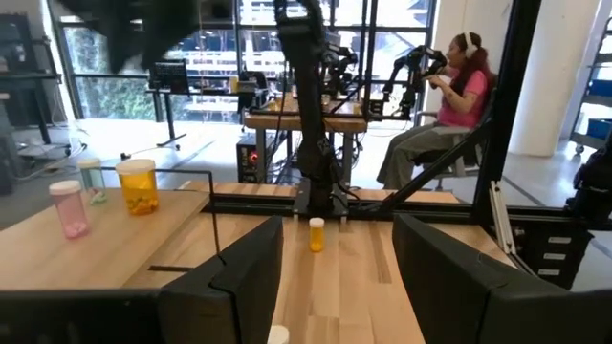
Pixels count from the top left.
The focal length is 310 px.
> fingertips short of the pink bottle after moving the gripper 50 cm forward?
No.
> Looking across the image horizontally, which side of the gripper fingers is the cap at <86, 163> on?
Left.
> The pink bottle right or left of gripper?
Left.
